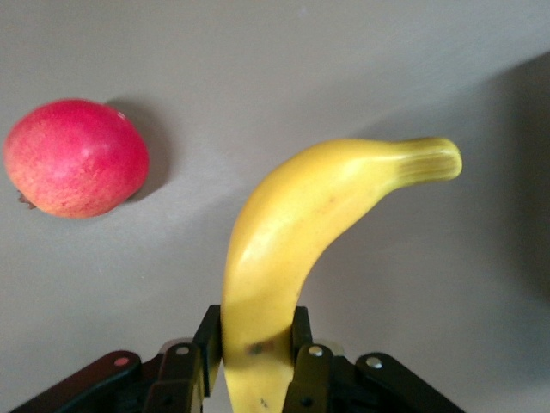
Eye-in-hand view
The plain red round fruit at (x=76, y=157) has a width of 7 cm.
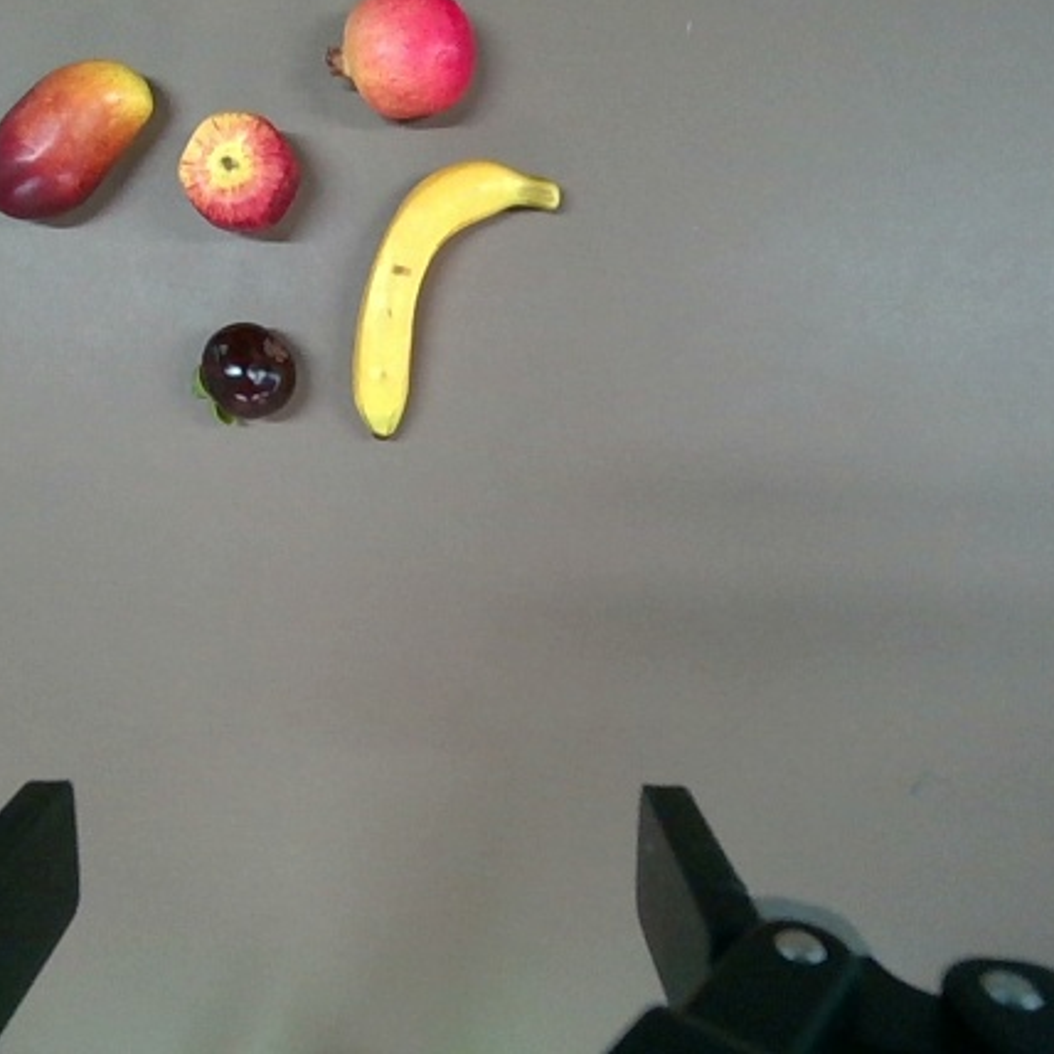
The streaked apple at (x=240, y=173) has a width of 7 cm.
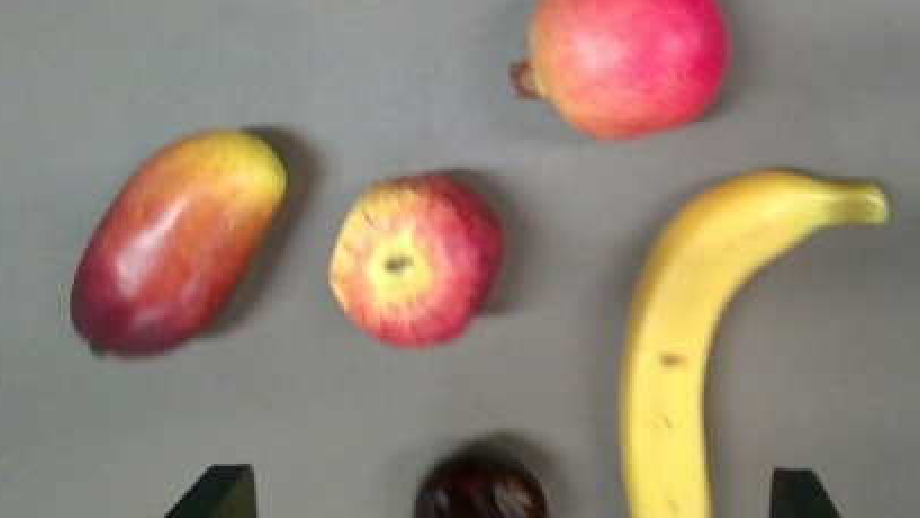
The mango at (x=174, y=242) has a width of 6 cm.
